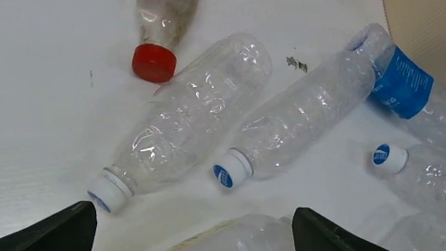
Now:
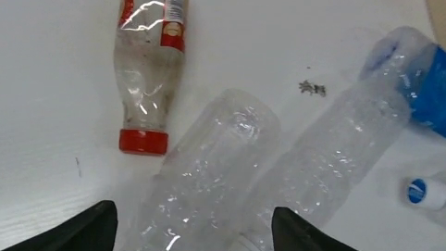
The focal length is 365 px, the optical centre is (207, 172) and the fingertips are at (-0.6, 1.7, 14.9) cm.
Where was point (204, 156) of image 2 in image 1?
[210, 71]
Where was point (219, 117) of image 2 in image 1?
[226, 47]
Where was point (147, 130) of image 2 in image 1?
[161, 46]
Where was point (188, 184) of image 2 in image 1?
[192, 93]
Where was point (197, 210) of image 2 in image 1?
[197, 116]
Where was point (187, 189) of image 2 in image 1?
[191, 97]
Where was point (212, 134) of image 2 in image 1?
[218, 57]
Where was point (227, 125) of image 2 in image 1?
[232, 52]
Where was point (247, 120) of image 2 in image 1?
[250, 51]
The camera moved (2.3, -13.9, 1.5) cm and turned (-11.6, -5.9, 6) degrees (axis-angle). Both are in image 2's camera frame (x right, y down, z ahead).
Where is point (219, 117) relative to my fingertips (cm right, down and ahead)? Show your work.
In image 1: (226, 47)
Lens distortion: small
With the camera's turn undone = (226, 47) rotated by (11.6, 5.9, -6) degrees = (249, -48)
Shift in y = -48 - 117 = -165 px
Pixels from centre = -48 - 172 = -220 px
Depth = (focal length × move down - pixels from centre × move ahead) / shift = (365 × (-13.9) - (-220) × 1.5) / (-165) = (-5073.5 - (-330)) / (-165) = -4743.5 / (-165) = 28.7 cm
Right of the camera = (x - centre x) × depth / focal length = (219 - 207) × 28.7 / 365 = 0.9 cm
Down from the camera = (y - centre y) × depth / focal length = (117 - 172) × 28.7 / 365 = -4.3 cm
From the fingertips = (right, down, depth) - fingertips = (0.9, -4.3, 28.7) - (-0.6, 1.7, 14.9) = (1.5, -6.0, 13.8) cm
Is that point where the fingertips would close? no
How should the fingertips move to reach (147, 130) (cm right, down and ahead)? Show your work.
In image 1: (161, 46)
Lens distortion: small
With the camera's turn undone = (161, 46) rotated by (11.6, 5.9, -6) degrees = (178, -38)
Shift in y = -38 - 130 = -168 px
Pixels from centre = -38 - 172 = -210 px
Depth = (focal length × move down - pixels from centre × move ahead) / shift = (365 × (-13.9) - (-210) × 1.5) / (-168) = (-5073.5 - (-315)) / (-168) = -4758.5 / (-168) = 28.3 cm
Right of the camera = (x - centre x) × depth / focal length = (147 - 207) × 28.3 / 365 = -4.7 cm
Down from the camera = (y - centre y) × depth / focal length = (130 - 172) × 28.3 / 365 = -3.3 cm
From the fingertips = (right, down, depth) - fingertips = (-4.7, -3.3, 28.3) - (-0.6, 1.7, 14.9) = (-4.1, -5.0, 13.4) cm
Is that point where the fingertips would close? no
